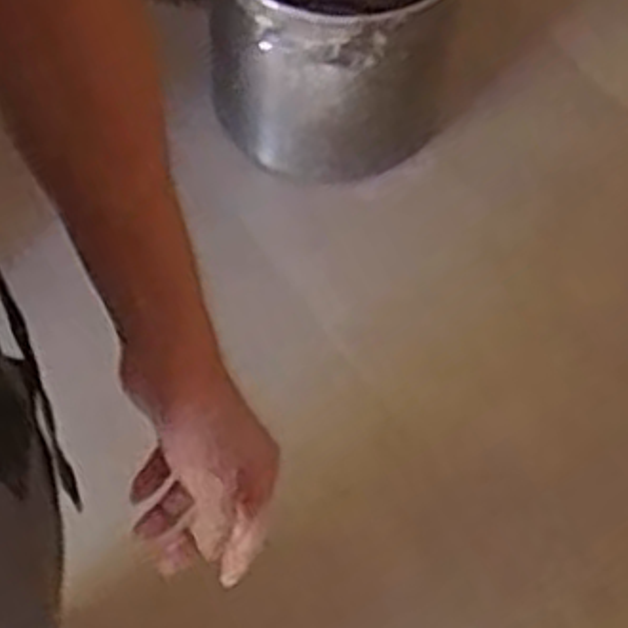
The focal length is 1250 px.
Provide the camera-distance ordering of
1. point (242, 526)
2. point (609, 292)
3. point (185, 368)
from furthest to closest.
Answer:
point (609, 292)
point (242, 526)
point (185, 368)

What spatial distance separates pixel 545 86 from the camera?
1.836 metres

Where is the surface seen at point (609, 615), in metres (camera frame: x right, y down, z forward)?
(0.346, 0.352, 1.492)

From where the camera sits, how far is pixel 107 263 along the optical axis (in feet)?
2.130

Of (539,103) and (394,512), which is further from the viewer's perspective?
(539,103)

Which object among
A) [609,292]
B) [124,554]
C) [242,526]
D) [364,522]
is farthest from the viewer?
[609,292]

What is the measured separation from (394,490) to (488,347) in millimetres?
233

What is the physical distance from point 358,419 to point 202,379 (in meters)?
0.935

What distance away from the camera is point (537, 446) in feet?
5.232

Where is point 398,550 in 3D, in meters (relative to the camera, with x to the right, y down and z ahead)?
(0.101, 0.284, 1.520)

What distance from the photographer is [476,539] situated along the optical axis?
153.9 centimetres

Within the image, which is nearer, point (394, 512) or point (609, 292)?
point (394, 512)

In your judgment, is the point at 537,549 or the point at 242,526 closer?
the point at 242,526

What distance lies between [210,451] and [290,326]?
949 mm

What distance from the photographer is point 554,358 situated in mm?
1651

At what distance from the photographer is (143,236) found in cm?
63.9

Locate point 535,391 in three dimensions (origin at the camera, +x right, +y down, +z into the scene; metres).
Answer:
(0.286, 0.099, 1.627)

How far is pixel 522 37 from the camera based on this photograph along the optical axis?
186.4 cm

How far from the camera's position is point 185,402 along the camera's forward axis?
0.670 meters

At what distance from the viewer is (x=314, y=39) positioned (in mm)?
1441

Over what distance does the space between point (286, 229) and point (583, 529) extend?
546 mm

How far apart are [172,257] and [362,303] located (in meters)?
1.033

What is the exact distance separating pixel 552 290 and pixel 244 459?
1.067 meters
